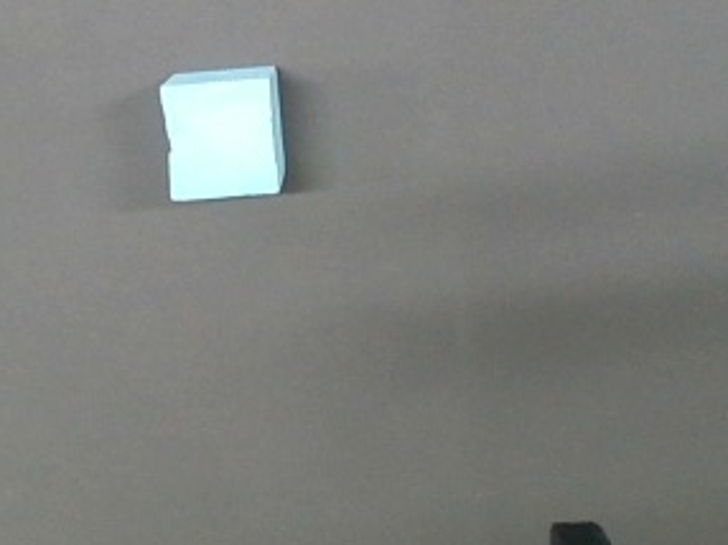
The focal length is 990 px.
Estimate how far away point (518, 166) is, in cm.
58.0
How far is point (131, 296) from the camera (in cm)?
60.1
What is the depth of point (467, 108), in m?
0.571
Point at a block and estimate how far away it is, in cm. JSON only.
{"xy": [222, 115], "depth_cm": 51.7}
